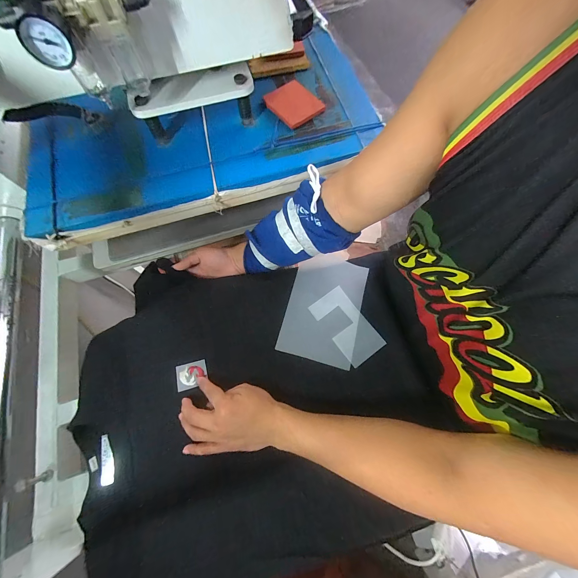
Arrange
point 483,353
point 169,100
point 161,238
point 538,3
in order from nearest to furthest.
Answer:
point 538,3
point 483,353
point 169,100
point 161,238

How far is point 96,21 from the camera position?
0.253 meters

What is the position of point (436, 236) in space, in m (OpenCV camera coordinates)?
(0.149, -0.053, 0.253)

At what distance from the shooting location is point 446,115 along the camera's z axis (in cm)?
20.9

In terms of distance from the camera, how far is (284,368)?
411 mm

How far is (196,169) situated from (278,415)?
1.309 feet

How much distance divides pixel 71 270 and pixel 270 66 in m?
0.643

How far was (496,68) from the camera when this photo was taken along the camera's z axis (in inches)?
6.79

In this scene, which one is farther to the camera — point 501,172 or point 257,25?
point 257,25

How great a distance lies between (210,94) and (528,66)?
380mm

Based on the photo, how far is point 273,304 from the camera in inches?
17.89

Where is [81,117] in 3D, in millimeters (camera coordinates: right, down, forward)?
(-349, -288, 421)

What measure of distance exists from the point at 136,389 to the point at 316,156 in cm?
50.4

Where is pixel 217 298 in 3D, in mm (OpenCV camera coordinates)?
(-132, 17, 466)

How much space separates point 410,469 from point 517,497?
3.48 inches

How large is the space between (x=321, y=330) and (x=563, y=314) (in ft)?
1.001

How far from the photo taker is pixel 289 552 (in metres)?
0.335

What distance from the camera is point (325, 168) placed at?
42.9cm

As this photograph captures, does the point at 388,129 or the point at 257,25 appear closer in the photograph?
the point at 388,129

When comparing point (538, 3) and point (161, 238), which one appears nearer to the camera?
point (538, 3)

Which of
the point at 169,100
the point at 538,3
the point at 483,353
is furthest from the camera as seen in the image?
the point at 169,100

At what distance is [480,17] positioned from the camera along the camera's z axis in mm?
185

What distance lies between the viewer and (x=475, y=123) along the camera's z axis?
188 mm
